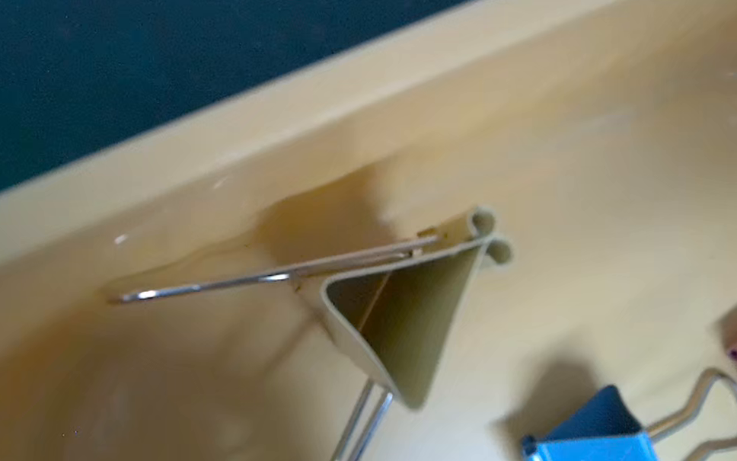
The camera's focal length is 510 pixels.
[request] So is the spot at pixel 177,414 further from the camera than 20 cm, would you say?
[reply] no
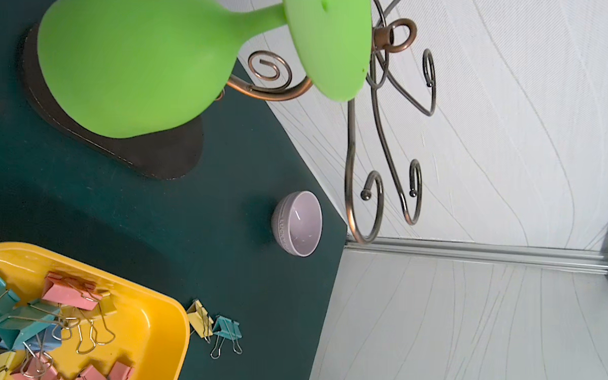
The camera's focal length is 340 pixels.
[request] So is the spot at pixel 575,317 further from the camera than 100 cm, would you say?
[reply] no
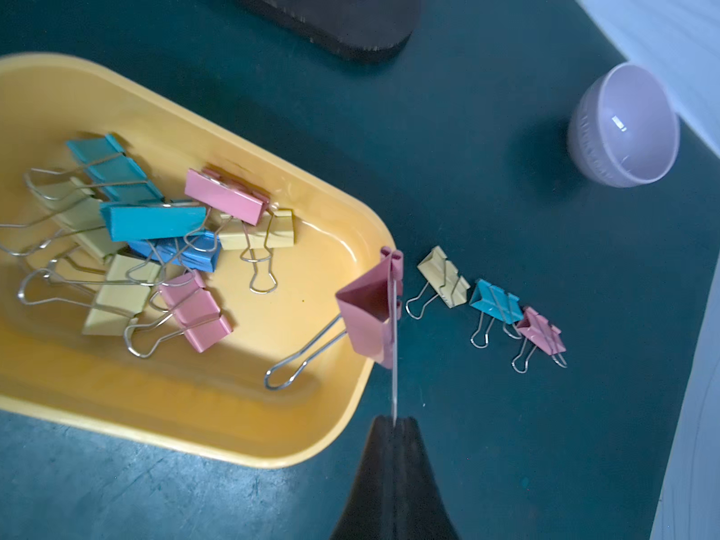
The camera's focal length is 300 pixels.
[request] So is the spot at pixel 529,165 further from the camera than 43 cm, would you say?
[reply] no
